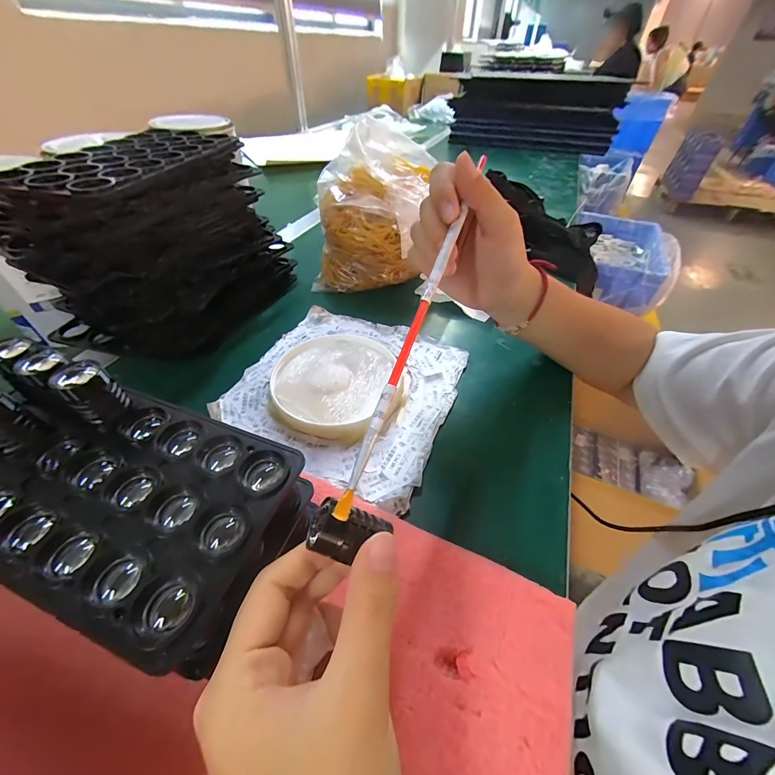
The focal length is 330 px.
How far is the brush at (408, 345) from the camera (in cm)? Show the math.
Opposite edges: (463, 205), (341, 520)
True span across the view ≈ 18.6 cm
Span in the image = √((463 − 341)² + (520 − 205)²) = 338 px
Depth = focal length × true span ÷ span in the image = 330 × 18.6 ÷ 338 = 18.2 cm
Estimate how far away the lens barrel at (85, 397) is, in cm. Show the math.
Opposite edges: (62, 365), (117, 418)
True span across the view ≈ 4.2 cm
Span in the image = √((117 − 62)² + (418 − 365)²) = 76 px
Depth = focal length × true span ÷ span in the image = 330 × 4.2 ÷ 76 = 18.2 cm
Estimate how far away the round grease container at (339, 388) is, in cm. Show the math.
Opposite edges: (270, 376), (390, 375)
True span across the view ≈ 11.4 cm
Span in the image = √((390 − 270)² + (376 − 375)²) = 120 px
Depth = focal length × true span ÷ span in the image = 330 × 11.4 ÷ 120 = 31.4 cm
